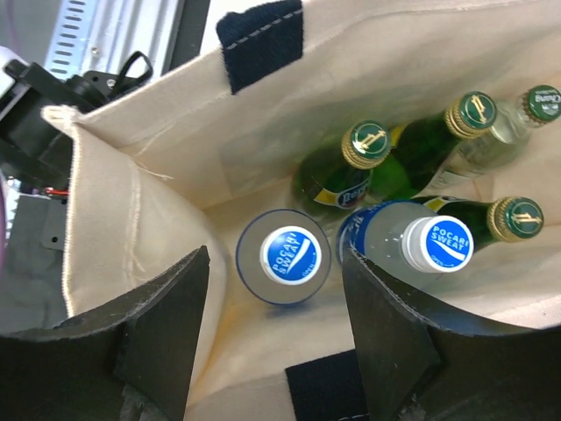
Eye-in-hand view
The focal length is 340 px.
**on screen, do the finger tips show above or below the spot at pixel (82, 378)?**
Above

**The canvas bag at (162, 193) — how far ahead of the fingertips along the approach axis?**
Approx. 1.3 in

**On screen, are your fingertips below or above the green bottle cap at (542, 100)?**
Below

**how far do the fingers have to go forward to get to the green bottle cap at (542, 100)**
Approx. 5.1 in

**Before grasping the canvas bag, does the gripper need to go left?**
Yes

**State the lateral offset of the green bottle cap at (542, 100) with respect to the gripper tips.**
Right 7.3 in

